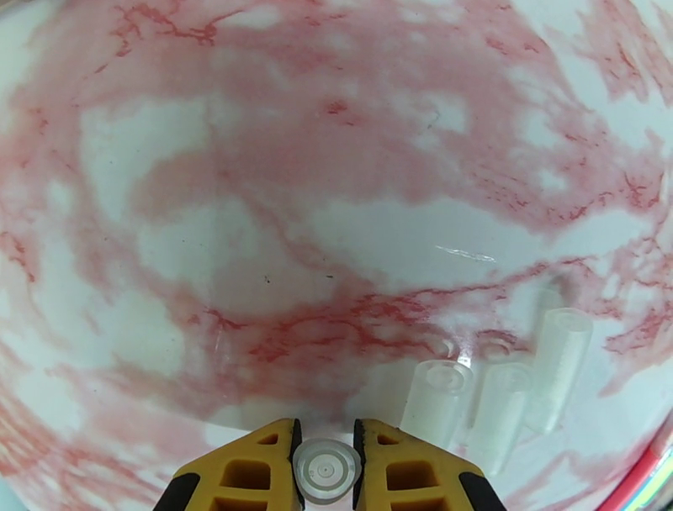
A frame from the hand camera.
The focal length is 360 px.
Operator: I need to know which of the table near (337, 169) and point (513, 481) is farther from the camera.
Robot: It's point (513, 481).
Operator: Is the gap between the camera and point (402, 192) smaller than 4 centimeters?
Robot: No
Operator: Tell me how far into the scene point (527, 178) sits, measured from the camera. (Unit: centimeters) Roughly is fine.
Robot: I'd estimate 7 centimeters.
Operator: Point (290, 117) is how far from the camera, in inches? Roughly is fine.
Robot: It's 3 inches away.
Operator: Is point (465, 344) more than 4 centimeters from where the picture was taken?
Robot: Yes
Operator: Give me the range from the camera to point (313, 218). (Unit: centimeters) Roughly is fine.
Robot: 7 centimeters.
